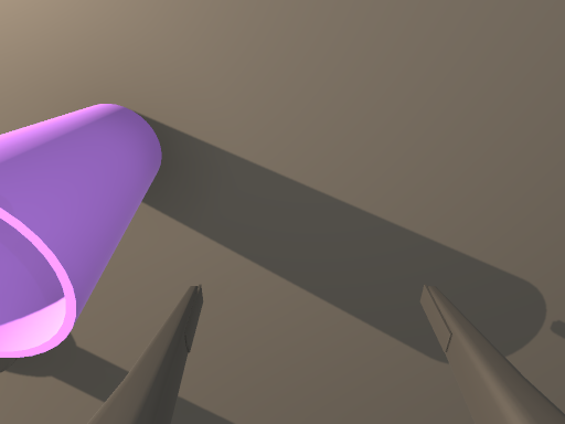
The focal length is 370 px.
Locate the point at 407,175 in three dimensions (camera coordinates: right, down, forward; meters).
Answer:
(0.064, -0.019, 0.190)

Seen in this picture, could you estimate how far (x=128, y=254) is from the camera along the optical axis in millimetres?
227

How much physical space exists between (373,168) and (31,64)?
170mm

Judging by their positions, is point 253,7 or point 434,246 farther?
point 434,246

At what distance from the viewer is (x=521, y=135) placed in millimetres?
177

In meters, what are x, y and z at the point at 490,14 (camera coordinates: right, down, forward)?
(0.085, -0.081, 0.153)

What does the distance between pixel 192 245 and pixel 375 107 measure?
0.419 ft

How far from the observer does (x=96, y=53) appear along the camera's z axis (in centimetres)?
16.8

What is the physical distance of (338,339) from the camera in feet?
0.84

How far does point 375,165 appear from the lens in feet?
0.62

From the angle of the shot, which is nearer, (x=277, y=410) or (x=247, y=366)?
(x=247, y=366)

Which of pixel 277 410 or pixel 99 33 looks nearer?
pixel 99 33

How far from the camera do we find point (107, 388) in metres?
0.30

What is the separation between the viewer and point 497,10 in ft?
0.50

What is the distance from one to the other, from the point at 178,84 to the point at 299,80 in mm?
57

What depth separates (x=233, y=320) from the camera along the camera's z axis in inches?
9.88

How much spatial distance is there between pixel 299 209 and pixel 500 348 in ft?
0.57
